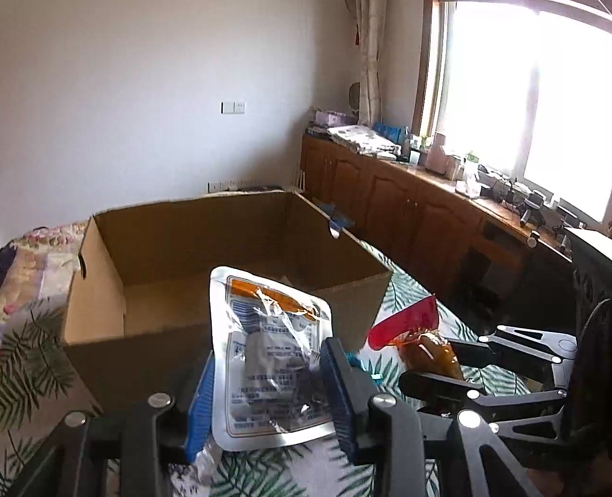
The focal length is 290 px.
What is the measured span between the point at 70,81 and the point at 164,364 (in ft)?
6.572

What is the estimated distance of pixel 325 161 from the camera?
2093 millimetres

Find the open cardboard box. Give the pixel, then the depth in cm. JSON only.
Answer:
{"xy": [163, 333], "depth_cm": 18.0}

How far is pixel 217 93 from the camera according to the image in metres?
1.761

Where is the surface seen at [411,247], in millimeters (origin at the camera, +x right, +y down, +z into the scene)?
(593, -14, 1562)

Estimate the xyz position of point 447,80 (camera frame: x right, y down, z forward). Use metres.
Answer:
(1.000, -1.164, 1.606)

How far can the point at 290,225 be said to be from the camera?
0.469 meters

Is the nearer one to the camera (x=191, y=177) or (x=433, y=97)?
(x=433, y=97)

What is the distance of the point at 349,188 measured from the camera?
192.9 cm

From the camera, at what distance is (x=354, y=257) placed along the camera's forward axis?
0.344 metres

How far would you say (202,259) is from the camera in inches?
16.84

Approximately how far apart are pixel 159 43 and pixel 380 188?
5.564 ft

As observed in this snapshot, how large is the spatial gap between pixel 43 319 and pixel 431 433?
1.524 feet

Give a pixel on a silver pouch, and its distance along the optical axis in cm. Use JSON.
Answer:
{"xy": [271, 348], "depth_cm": 11.5}

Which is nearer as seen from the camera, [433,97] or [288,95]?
[433,97]

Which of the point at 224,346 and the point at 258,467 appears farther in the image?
the point at 258,467

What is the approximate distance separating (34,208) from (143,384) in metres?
2.107

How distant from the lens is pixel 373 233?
1.813 meters

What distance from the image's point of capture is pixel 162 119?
1.643 m
